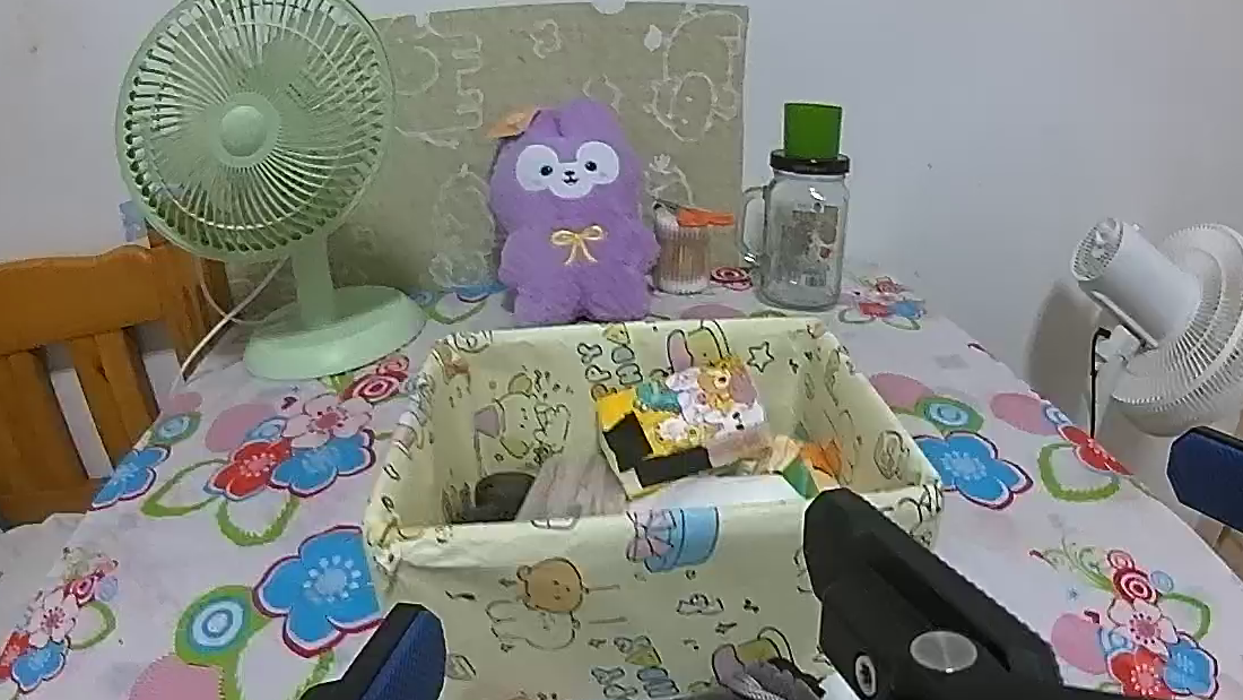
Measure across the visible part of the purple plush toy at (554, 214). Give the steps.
Real size ≈ 12.8 cm
Edge pixels: (496, 220), (641, 206)
Apparent size = √((641 - 496)² + (220 - 206)²) = 146 px
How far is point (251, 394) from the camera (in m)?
0.479
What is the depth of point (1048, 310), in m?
0.863
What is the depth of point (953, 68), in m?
0.673
